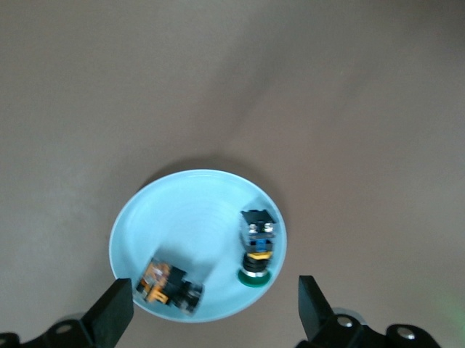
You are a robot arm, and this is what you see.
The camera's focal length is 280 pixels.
[request] Along the horizontal axis of the image, is the green cap seen at (x=254, y=279) left or right of the orange switch seen at (x=168, y=285)?
[reply] Right
[request] From the camera's view, to reach the green cap seen at (x=254, y=279), which way must the light blue plate seen at (x=182, y=218) travel horizontally?
[reply] Right
[request] Ignoring horizontal offset, is the green cap seen at (x=254, y=279) down or up from the light blue plate seen at (x=182, y=218) in the frame?
[reply] Down
